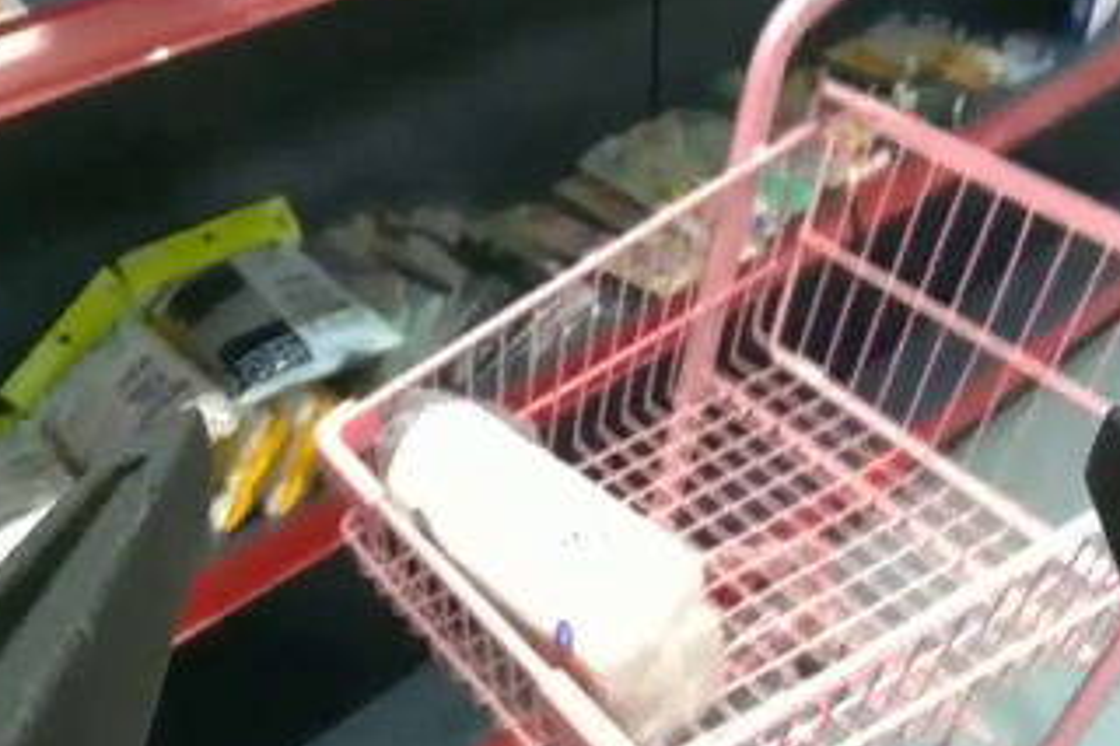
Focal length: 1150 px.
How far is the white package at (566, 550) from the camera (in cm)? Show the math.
True span ≈ 7.8 cm
Edge pixels: (506, 614), (617, 498)
Span in pixels = √((617 - 506)² + (614 - 498)²) = 161 px
Depth = focal length × true span / span in pixels = 1150 × 7.8 / 161 = 55.7 cm
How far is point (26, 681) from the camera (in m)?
0.091
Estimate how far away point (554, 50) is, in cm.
121.1
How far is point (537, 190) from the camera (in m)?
1.298
